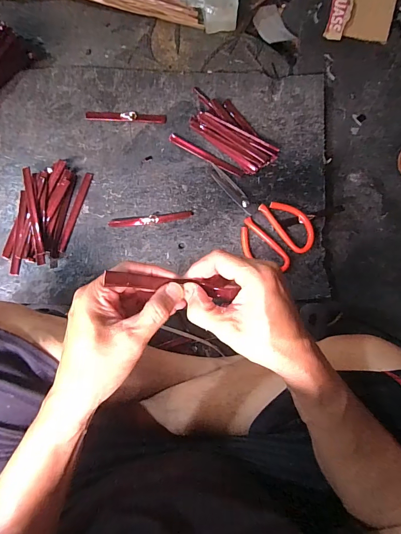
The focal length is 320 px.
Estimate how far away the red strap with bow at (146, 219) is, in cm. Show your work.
Edge pixels: (108, 224), (193, 215)
Actual size ≈ 15.2 cm
Size in pixels = √((193 − 108)² + (224 − 215)²) = 85 px
Distance from the camera = focal length × actual size ÷ size in pixels = 320 × 15.2 ÷ 85 = 57.2 cm
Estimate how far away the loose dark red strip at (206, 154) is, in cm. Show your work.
Edge pixels: (169, 136), (242, 176)
Actual size ≈ 15.0 cm
Size in pixels = √((242 − 169)² + (176 − 136)²) = 83 px
Distance from the camera = focal length × actual size ÷ size in pixels = 320 × 15.0 ÷ 83 = 57.8 cm
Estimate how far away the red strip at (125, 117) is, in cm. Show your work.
Edge pixels: (85, 114), (166, 118)
Actual size ≈ 14.8 cm
Size in pixels = √((166 − 85)² + (118 − 114)²) = 81 px
Distance from the camera = focal length × actual size ÷ size in pixels = 320 × 14.8 ÷ 81 = 58.5 cm
